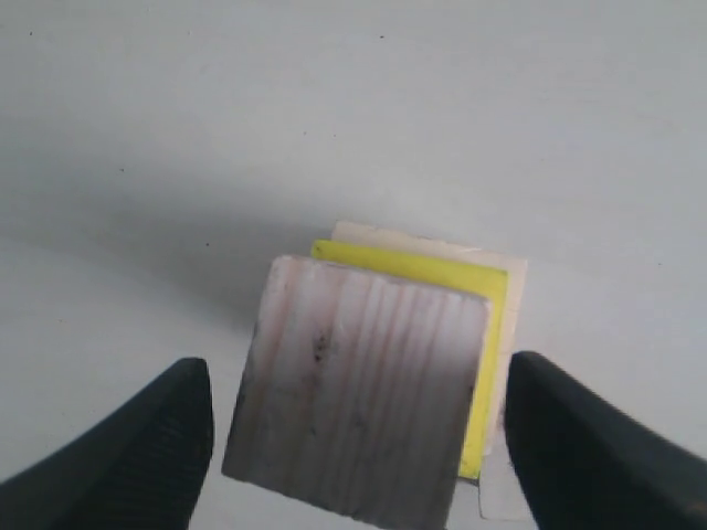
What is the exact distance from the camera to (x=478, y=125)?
29.5 cm

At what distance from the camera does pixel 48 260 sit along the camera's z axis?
1.158ft

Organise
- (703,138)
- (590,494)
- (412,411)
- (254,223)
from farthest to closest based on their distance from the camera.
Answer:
(254,223) → (703,138) → (412,411) → (590,494)

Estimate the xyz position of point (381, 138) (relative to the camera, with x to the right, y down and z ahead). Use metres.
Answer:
(0.017, -0.059, 0.307)

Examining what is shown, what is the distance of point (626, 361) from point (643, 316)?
0.024 meters

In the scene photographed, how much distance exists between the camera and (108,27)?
0.354m

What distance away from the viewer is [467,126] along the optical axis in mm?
296

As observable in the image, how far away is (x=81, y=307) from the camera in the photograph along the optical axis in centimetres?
34.5

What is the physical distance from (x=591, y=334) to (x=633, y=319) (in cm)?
2.1

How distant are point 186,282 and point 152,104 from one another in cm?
11.4

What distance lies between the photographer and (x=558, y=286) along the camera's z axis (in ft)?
0.921

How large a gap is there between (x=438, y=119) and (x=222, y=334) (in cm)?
17.5

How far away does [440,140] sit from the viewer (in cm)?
29.9

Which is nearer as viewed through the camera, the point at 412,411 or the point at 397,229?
the point at 412,411

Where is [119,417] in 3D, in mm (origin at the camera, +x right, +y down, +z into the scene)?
(-38, 29, 90)

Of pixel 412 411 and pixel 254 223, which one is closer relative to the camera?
pixel 412 411

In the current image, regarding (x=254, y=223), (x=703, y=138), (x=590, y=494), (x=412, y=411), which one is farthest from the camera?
(x=254, y=223)

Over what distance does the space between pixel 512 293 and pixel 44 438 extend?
1.002 ft

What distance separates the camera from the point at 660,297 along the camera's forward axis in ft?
0.885

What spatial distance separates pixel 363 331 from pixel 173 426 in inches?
1.59

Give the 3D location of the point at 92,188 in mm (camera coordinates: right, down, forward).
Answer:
(-165, -35, 349)

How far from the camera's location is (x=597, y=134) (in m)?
0.281

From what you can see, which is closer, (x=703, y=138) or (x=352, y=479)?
(x=352, y=479)
